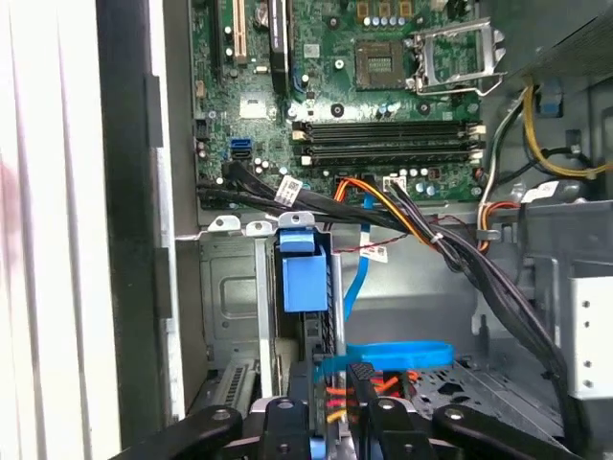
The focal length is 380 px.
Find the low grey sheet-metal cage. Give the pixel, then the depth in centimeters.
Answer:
(231,298), 33.2 centimeters

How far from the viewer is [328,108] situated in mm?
322

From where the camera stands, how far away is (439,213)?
333 mm

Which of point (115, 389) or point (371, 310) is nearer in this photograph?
point (115, 389)

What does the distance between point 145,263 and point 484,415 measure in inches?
5.39

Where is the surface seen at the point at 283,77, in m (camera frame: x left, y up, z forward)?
(0.014, 0.108, 0.261)

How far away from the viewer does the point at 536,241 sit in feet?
0.85

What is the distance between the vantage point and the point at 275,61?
252 mm

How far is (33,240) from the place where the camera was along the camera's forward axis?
1.081 ft

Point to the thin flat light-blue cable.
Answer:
(383, 356)

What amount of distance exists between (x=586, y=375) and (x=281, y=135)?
258mm

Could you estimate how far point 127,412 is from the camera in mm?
163

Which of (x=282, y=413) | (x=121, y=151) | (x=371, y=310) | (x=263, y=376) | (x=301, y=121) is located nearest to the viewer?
(x=282, y=413)

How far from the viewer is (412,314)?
0.34 metres

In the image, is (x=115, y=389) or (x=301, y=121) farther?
(x=301, y=121)

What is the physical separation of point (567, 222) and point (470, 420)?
0.597ft

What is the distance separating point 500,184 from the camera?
336 millimetres

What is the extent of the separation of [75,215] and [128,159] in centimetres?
21.1

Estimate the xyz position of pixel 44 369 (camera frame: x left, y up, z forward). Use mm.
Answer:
(230, -120, 332)

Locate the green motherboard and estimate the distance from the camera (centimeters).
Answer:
(383, 86), 32.2 centimeters
